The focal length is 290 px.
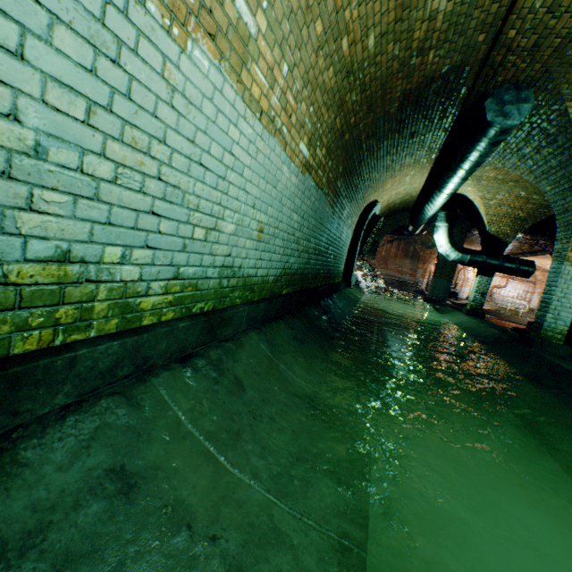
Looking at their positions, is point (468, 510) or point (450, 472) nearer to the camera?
point (468, 510)

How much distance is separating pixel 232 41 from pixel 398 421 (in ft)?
10.6

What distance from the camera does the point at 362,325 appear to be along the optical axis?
6043 mm

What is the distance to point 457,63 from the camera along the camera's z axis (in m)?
4.49

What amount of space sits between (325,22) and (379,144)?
3.99 m

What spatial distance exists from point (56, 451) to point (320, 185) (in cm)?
419

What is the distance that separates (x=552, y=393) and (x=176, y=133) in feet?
18.0

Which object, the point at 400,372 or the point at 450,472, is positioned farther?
the point at 400,372

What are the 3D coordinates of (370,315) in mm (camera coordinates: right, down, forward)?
(2252, 798, 7625)

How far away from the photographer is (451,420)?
2.97 meters

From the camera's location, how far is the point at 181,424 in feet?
4.90

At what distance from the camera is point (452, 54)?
4.28 meters

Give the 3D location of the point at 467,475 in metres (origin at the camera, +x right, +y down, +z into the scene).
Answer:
(1.36, 1.42, 2.14)

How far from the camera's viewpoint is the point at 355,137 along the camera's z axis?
4.98m

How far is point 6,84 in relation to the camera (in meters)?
0.88

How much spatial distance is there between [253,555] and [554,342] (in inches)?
288

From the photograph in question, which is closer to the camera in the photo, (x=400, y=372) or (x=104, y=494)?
(x=104, y=494)

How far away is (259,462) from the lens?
5.10ft

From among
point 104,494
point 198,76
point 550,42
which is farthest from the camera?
point 550,42

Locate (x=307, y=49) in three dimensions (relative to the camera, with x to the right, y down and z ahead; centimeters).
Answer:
(19, -213, 258)

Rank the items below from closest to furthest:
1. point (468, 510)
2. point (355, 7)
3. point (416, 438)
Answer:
point (468, 510) < point (416, 438) < point (355, 7)

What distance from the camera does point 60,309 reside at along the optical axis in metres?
1.22

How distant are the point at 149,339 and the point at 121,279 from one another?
0.37 m
